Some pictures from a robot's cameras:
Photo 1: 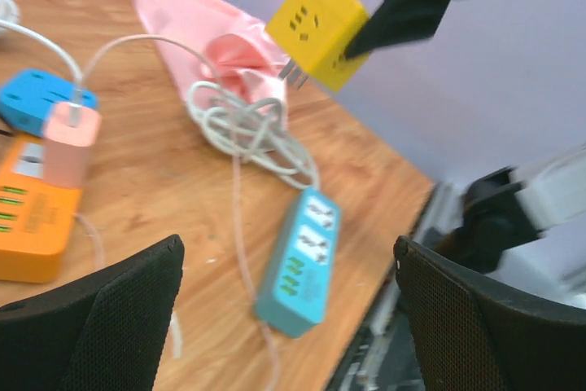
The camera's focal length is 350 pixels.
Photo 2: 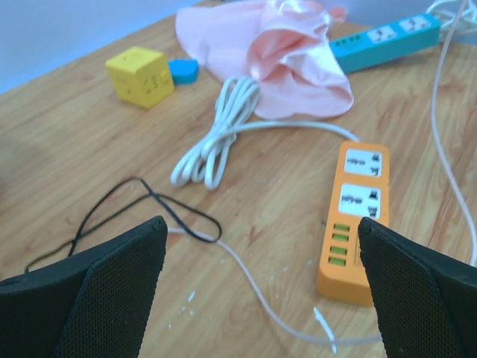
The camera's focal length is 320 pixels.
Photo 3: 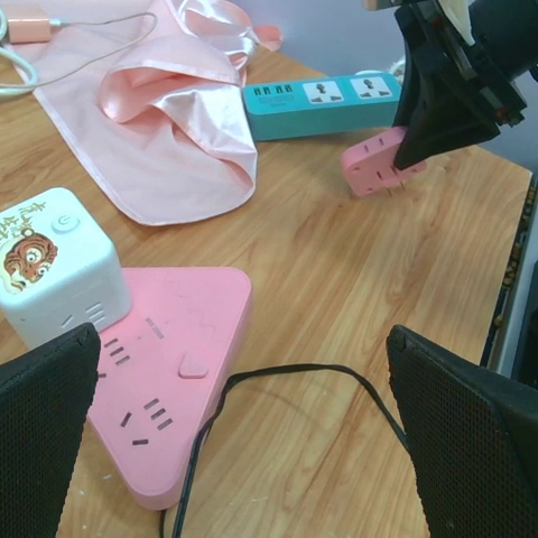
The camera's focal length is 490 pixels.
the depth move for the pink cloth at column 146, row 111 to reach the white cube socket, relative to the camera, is closer
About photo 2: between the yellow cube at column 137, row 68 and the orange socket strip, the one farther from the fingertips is the yellow cube.
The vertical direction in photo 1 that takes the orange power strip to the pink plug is up.
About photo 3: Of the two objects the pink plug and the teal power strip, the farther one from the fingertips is the teal power strip.
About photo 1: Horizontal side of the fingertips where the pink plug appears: left
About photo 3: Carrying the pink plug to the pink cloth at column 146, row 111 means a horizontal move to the left in the frame.
